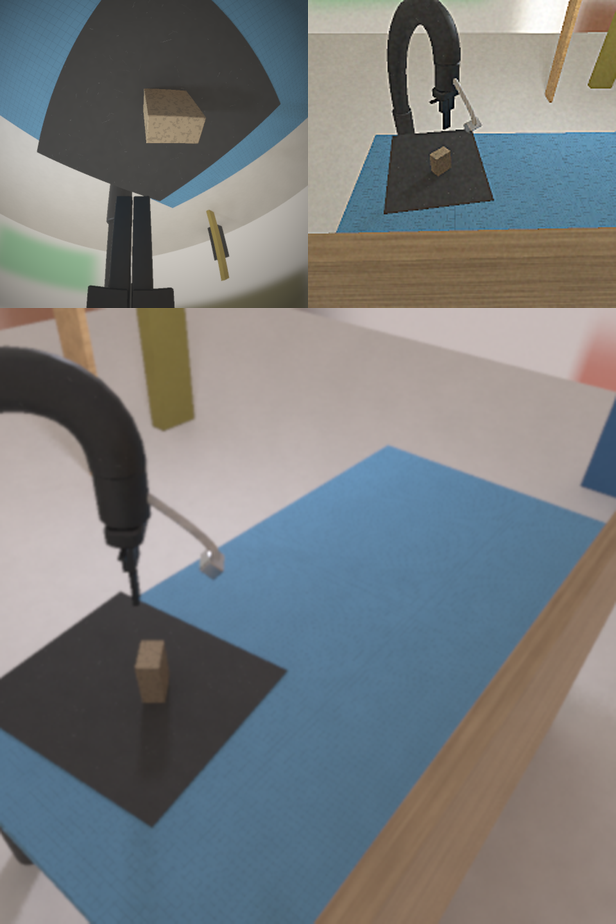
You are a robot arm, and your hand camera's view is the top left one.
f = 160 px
### Which has the larger distance to the camera, point (64,177) or the box at (171,117)?
point (64,177)

### is point (167,100) further away than 40 centimetres from cam
nope

### Pick the farther one: point (180,212) or point (229,108).
point (180,212)

### Quick one: depth of point (273,181) (cm)?
198.1 centimetres

### Find the distance between point (273,70) and the camera. Use cm.
19.3 centimetres

### Say the depth of point (157,80). Use cm.
20.4 centimetres

### How much is the distance from point (167,100) to the box at (171,117) (cm)?
4.0 centimetres

